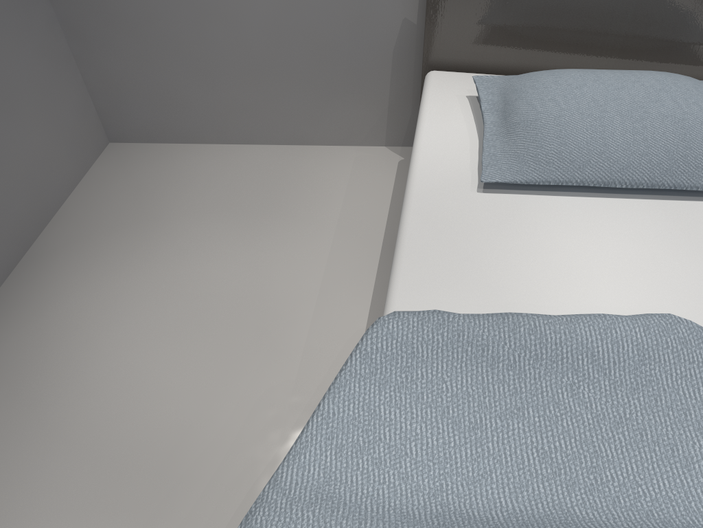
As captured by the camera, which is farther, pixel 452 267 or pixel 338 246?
pixel 338 246

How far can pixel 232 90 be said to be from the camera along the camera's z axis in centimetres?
221

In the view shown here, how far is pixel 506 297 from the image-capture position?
135 cm

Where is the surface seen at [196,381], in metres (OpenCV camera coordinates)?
(-0.44, 0.33, 1.73)

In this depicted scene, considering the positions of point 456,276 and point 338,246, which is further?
point 338,246

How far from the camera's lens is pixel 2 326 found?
1.87 metres

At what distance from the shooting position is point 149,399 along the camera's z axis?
66.6 inches

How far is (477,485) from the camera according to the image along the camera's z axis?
1.06 meters

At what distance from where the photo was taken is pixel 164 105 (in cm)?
228

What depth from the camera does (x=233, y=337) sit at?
1816 millimetres

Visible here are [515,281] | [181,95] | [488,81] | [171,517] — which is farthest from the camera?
[181,95]

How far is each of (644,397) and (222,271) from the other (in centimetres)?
130

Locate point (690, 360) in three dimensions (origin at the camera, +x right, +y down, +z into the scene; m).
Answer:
(0.66, 0.19, 1.18)

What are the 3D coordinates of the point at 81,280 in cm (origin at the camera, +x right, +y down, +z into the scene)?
(-88, 5, 198)

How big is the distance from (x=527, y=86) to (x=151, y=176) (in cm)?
140

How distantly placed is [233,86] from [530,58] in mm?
1027

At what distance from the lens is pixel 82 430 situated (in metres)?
1.64

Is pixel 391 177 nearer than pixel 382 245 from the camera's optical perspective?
No

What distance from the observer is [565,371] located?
1.17m

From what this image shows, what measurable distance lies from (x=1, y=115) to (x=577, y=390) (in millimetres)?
1796

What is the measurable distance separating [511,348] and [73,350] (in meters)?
1.30

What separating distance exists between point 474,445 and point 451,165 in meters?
0.80

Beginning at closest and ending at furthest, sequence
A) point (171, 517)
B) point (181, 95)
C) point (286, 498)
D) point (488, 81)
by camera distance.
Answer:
point (286, 498), point (171, 517), point (488, 81), point (181, 95)
